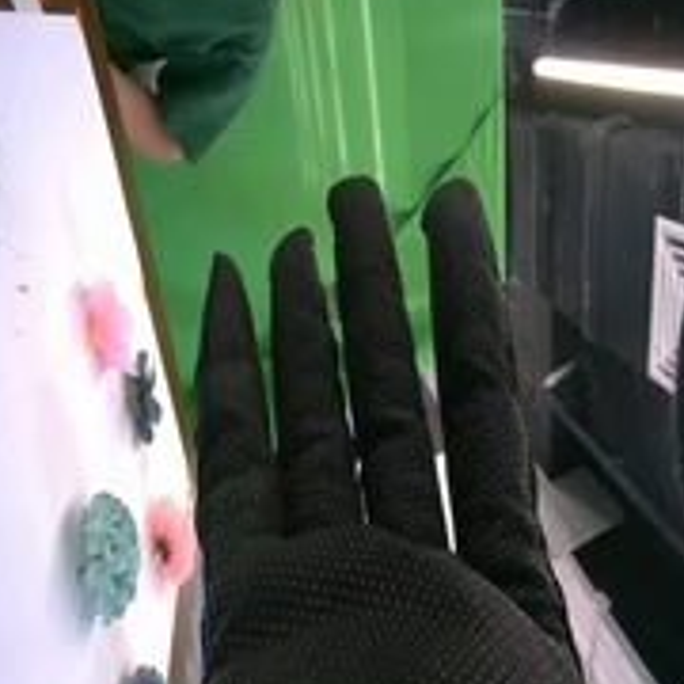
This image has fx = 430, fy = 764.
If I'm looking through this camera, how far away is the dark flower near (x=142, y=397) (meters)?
0.388 m
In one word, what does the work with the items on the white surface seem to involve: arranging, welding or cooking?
Arranging
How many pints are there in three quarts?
There are six pints in three quarts.
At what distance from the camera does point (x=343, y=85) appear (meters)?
1.097 m
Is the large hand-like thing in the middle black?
Yes, it's black.
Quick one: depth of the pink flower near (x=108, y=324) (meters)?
0.313 m
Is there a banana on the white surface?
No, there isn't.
